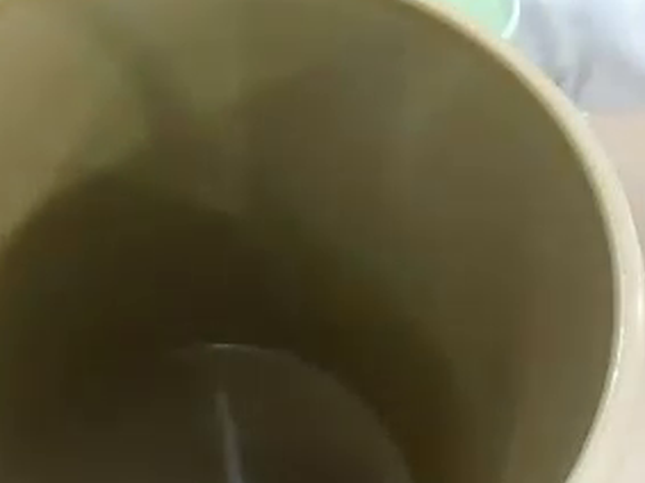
quick q: the surface at x=500, y=265 under 10 inches from the cam? Yes.
quick q: the surface at x=17, y=30 under 2 inches from the cam? No.
quick q: the surface at x=541, y=317 under 6 inches from the cam? Yes.
quick q: the surface at x=199, y=78 under 11 inches from the cam? Yes.
quick q: the surface at x=140, y=475 under 2.4 inches from the cam? No.
quick q: the surface at x=80, y=87 under 6 inches from the cam? Yes.
distance from camera to the surface at x=388, y=144? 4 inches.
what is distance between the surface at x=541, y=317 and the surface at x=80, y=87 3 inches.
